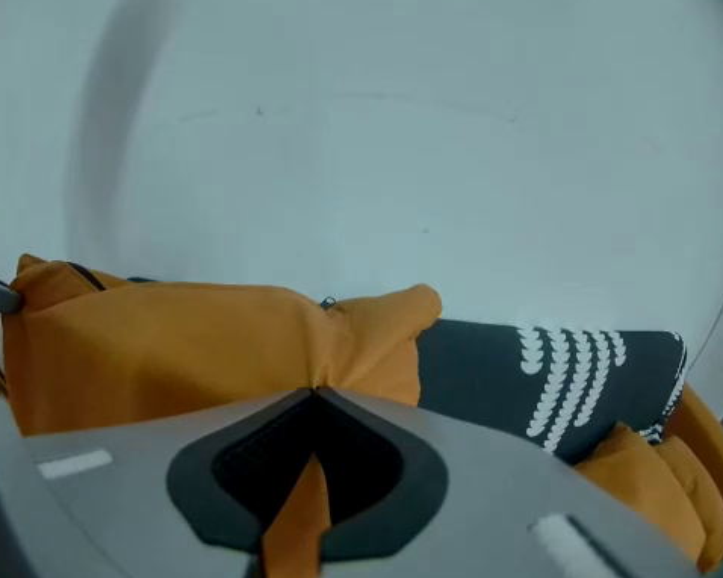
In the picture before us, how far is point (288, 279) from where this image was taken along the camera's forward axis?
0.331 metres

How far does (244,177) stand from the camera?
26.5 cm

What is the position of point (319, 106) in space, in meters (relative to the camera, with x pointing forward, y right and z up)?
(0.229, -0.043, 0.223)

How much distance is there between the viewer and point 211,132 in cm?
23.3

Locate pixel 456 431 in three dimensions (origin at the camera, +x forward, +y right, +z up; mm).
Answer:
(71, 34, -49)

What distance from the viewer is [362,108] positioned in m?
0.231

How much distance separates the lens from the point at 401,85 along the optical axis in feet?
0.715

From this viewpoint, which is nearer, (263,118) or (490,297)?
(263,118)

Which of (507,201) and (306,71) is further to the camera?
(507,201)

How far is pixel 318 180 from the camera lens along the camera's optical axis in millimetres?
270

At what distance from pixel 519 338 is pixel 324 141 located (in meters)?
0.397

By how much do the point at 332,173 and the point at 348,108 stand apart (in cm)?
8.3

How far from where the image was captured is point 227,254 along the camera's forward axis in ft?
1.033

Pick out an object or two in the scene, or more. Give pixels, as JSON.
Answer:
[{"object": "cushion", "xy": [186, 341]}]

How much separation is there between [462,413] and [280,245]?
0.372 m

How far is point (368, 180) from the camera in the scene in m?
0.271

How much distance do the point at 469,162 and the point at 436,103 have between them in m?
0.082
